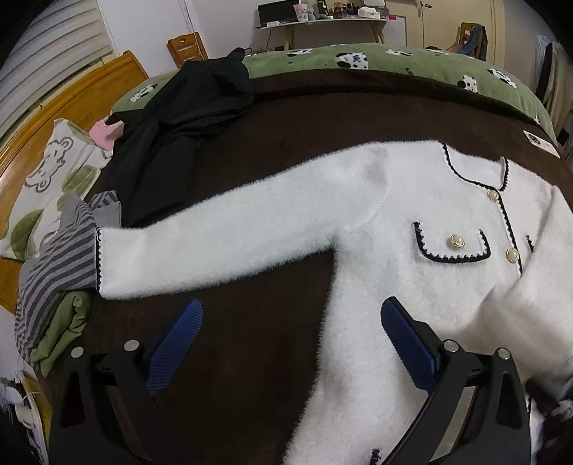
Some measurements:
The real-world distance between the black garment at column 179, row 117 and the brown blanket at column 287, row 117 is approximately 267 mm.
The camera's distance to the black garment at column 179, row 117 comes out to 446 mm.
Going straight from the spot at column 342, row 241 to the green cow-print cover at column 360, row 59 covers 548 mm.
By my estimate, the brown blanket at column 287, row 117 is 484 mm from the camera.
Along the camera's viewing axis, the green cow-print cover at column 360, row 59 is 450 mm out.
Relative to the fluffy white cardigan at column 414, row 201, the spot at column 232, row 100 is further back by 262 mm.
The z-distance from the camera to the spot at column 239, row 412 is 157 mm.
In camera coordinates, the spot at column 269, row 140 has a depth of 432 mm.
